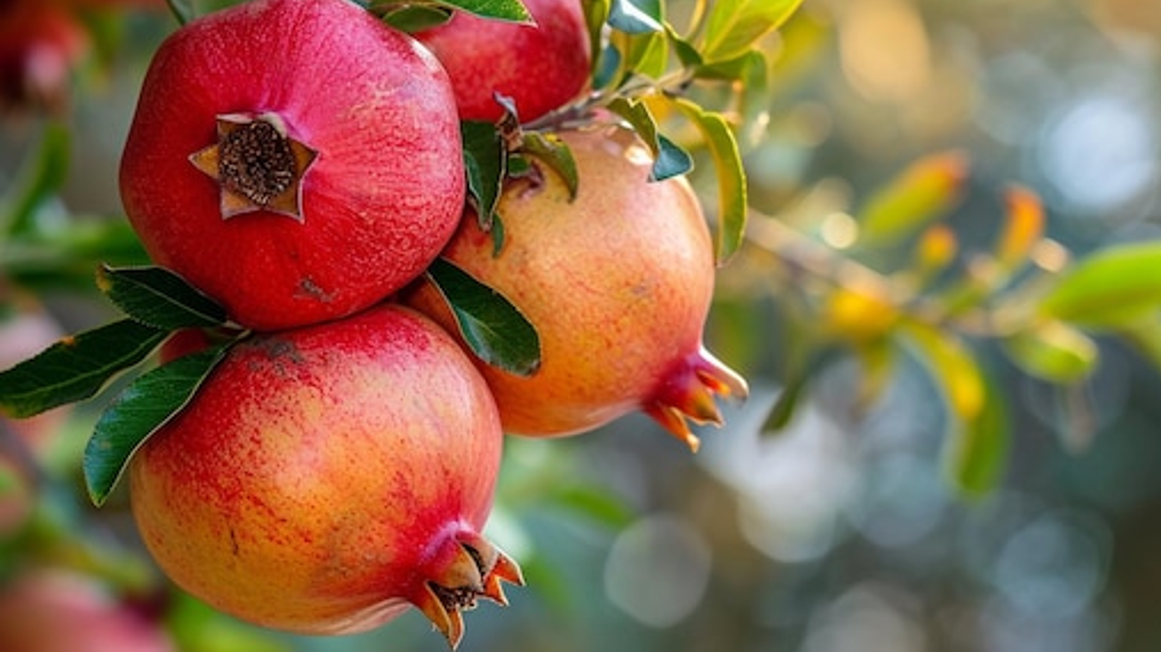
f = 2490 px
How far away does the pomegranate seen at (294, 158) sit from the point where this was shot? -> Roughly 62.1 cm.
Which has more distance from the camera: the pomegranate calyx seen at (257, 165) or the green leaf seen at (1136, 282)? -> The green leaf.
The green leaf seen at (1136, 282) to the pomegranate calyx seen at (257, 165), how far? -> Roughly 40.6 cm.
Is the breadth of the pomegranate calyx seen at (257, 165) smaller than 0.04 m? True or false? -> True.
